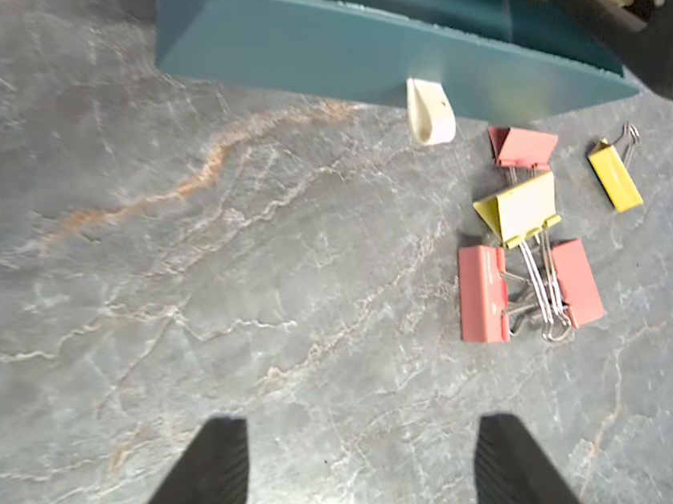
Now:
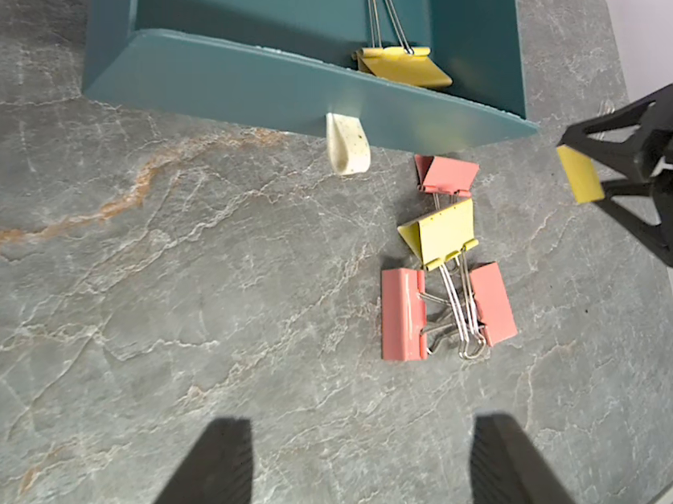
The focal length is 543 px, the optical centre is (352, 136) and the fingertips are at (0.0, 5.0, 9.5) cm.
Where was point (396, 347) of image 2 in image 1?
[476, 328]
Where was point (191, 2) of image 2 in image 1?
out of view
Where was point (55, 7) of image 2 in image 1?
out of view
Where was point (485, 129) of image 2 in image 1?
[568, 91]
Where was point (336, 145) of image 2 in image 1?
[417, 112]
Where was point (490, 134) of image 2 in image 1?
[572, 99]
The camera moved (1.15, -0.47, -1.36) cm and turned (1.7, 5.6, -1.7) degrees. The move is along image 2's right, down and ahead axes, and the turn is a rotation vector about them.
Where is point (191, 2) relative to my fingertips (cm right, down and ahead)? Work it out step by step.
In image 1: out of view, so can't triangulate
Depth ~ 22.6 cm
Right of the camera ~ -6.7 cm
Down from the camera ~ -5.2 cm
Offset = (right, down, depth) - fingertips = (-6.7, -5.2, 22.6) - (0.0, 5.0, 9.5) = (-6.7, -10.2, 13.1) cm
Is that point where the fingertips would close? no
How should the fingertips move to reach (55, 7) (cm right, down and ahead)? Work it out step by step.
In image 1: out of view, so can't triangulate
Depth ~ 26.0 cm
Right of the camera ~ -14.3 cm
Down from the camera ~ -5.8 cm
Offset = (right, down, depth) - fingertips = (-14.3, -5.8, 26.0) - (0.0, 5.0, 9.5) = (-14.3, -10.8, 16.5) cm
Is that point where the fingertips would close? no
